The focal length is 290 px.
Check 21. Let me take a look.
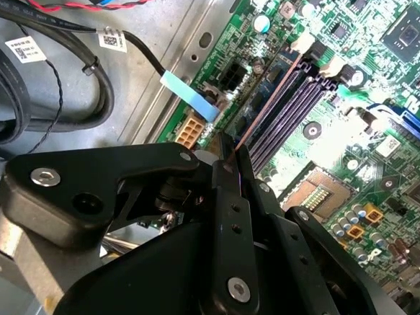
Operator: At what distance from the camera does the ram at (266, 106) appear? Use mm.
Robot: Along the camera's viewing axis, the ram at (266, 106) is 165 mm out.
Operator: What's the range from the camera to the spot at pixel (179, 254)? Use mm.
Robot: From the viewpoint of this photo, the spot at pixel (179, 254) is 74 mm away.
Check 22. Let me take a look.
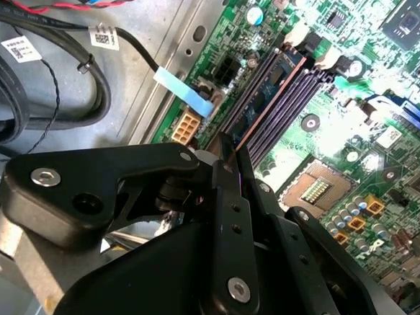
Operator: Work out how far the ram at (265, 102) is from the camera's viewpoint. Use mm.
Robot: From the lens, the ram at (265, 102) is about 161 mm away.
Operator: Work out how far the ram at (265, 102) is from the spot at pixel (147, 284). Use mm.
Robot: The ram at (265, 102) and the spot at pixel (147, 284) sit about 123 mm from each other.
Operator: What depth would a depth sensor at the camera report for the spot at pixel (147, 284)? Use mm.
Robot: From where the picture was taken, the spot at pixel (147, 284) is about 63 mm away.
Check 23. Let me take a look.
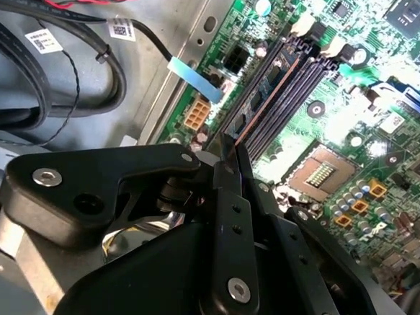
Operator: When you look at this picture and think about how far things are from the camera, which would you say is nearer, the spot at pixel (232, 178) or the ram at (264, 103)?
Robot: The nearer to the camera, of the spot at pixel (232, 178) and the ram at (264, 103), is the spot at pixel (232, 178).
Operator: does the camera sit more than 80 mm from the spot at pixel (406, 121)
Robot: yes
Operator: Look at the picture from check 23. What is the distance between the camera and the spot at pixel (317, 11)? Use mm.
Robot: Relative to the camera, the spot at pixel (317, 11) sits at a depth of 156 mm.
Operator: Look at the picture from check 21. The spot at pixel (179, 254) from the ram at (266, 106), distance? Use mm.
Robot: The distance of the spot at pixel (179, 254) from the ram at (266, 106) is about 113 mm.
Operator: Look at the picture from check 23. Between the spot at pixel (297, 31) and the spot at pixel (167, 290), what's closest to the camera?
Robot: Of the spot at pixel (167, 290) and the spot at pixel (297, 31), the one nearer the lens is the spot at pixel (167, 290).
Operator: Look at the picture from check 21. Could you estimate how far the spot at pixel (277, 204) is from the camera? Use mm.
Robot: Seen from the camera, the spot at pixel (277, 204) lies at a depth of 118 mm.
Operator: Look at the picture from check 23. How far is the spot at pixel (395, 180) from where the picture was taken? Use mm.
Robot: The camera is separated from the spot at pixel (395, 180) by 214 mm.
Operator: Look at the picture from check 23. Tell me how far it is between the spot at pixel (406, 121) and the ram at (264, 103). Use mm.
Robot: Measured in 3D, the distance from the spot at pixel (406, 121) to the ram at (264, 103) is 101 mm.
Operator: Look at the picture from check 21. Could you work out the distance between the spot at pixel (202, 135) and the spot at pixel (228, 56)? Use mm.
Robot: Measured in 3D, the distance from the spot at pixel (202, 135) to the spot at pixel (228, 56) is 49 mm.
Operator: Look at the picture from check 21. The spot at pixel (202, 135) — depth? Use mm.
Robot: The range from the camera to the spot at pixel (202, 135) is 176 mm.
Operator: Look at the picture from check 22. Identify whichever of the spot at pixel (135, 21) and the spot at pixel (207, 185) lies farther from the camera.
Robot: Looking at the spot at pixel (135, 21) and the spot at pixel (207, 185), the one further back is the spot at pixel (135, 21).
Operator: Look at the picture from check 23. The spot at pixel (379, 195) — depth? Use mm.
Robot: The estimated depth of the spot at pixel (379, 195) from the camera is 214 mm.
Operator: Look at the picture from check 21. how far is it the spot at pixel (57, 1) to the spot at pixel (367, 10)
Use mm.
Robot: The segment joining the spot at pixel (57, 1) and the spot at pixel (367, 10) has a length of 165 mm.
